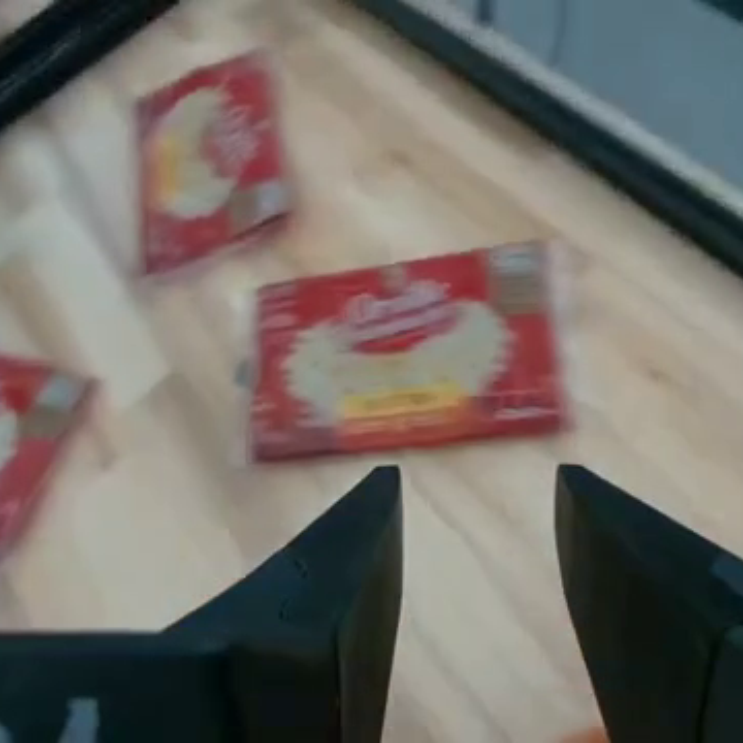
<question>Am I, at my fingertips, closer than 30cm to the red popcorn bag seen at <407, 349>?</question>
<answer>Yes</answer>
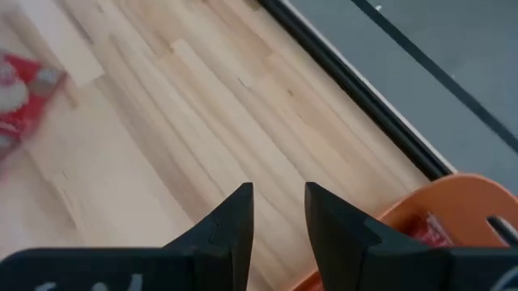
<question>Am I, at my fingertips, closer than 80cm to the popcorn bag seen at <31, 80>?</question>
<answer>Yes</answer>
